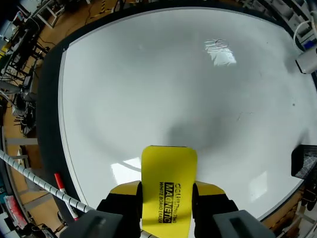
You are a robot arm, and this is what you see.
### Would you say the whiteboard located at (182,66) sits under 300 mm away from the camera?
yes

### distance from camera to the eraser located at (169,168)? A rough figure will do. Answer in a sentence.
The eraser located at (169,168) has a depth from the camera of 92 mm.

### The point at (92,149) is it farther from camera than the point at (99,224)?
yes

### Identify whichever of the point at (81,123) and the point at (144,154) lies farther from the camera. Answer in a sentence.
As for the point at (81,123) and the point at (144,154), the farther away is the point at (81,123).

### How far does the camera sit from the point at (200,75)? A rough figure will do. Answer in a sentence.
The distance from the camera to the point at (200,75) is 201 mm.

